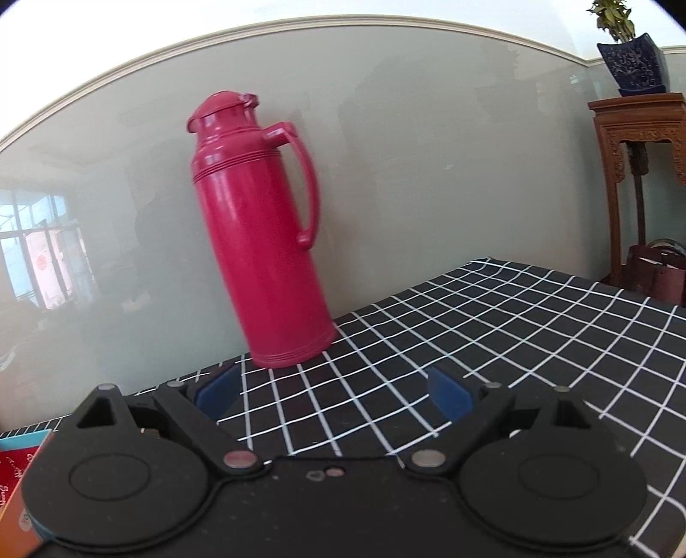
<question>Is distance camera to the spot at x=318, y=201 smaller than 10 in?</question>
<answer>no</answer>
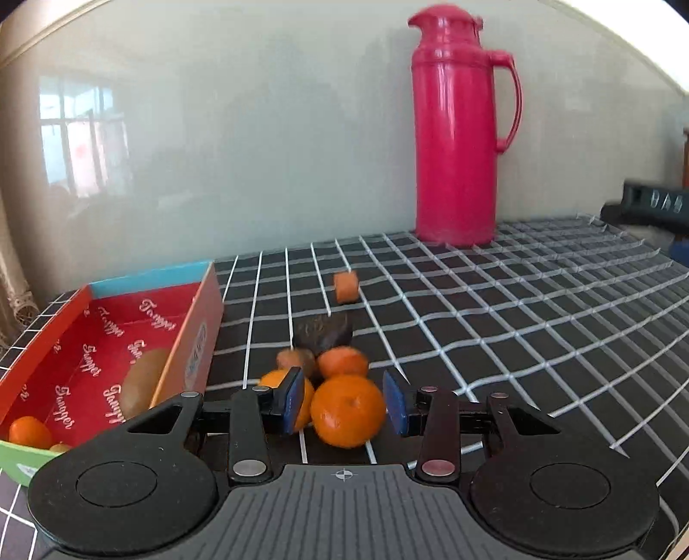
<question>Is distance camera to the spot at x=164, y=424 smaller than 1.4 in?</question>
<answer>no</answer>
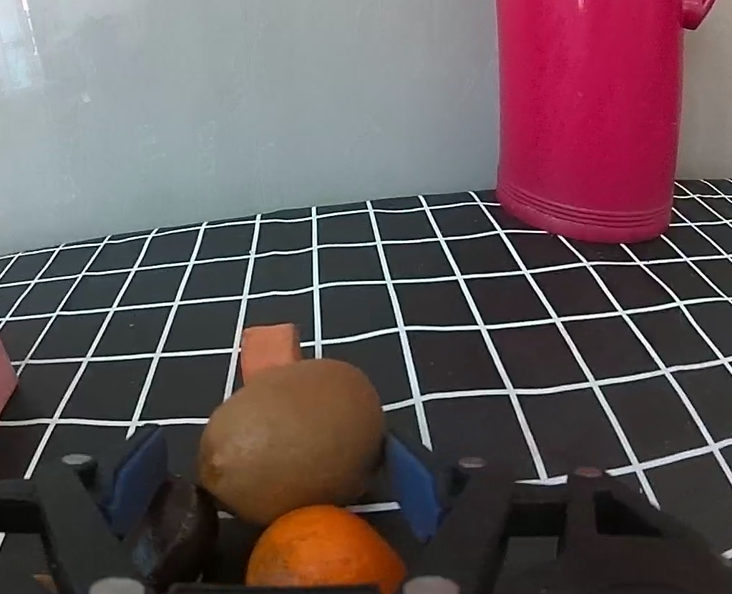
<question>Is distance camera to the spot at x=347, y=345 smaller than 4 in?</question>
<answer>no</answer>
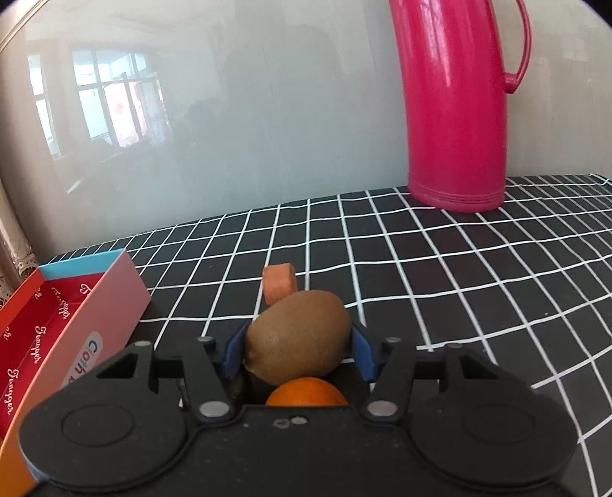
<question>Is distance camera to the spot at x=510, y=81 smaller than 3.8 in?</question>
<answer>no</answer>
